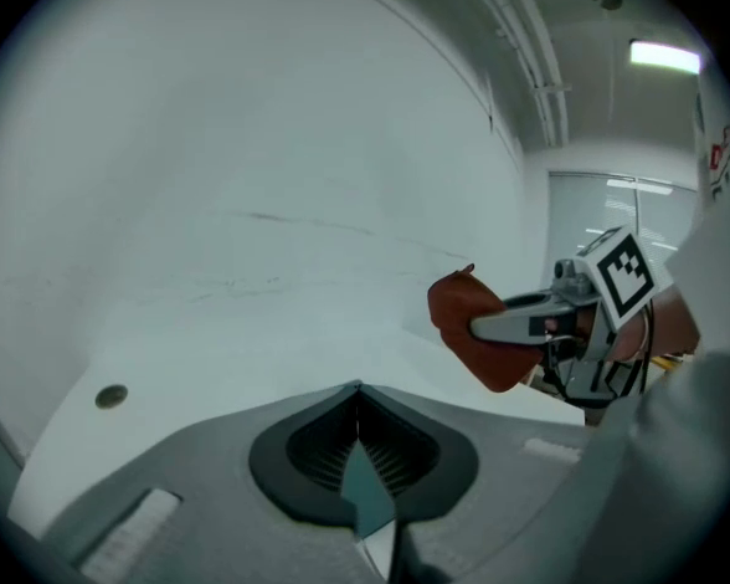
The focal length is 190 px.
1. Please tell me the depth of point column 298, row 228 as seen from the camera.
about 40.8 centimeters
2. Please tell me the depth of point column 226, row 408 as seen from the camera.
about 22.7 centimeters
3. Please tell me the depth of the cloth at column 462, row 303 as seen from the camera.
about 19.4 centimeters
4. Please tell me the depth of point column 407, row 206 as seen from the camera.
about 59.9 centimeters
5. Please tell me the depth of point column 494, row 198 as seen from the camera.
about 108.0 centimeters
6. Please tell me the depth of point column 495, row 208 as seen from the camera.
about 111.9 centimeters
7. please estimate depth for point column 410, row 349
about 52.9 centimeters
